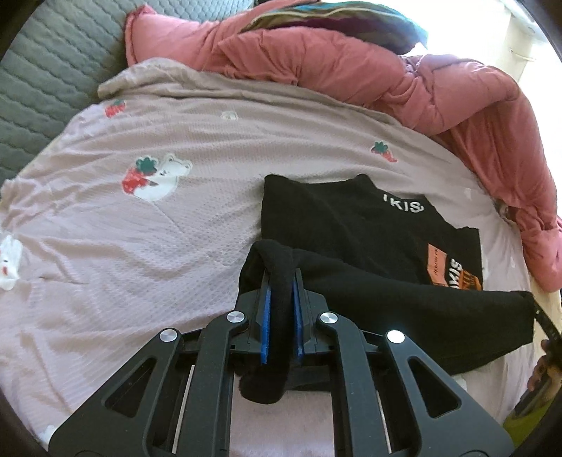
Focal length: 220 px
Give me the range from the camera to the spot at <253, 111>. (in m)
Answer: 0.381
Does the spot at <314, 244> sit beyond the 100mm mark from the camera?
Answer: Yes
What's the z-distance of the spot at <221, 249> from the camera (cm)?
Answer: 21.2
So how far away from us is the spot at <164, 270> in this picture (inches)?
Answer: 7.2
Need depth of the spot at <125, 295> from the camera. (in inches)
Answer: 6.1
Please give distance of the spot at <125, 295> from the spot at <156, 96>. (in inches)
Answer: 16.8
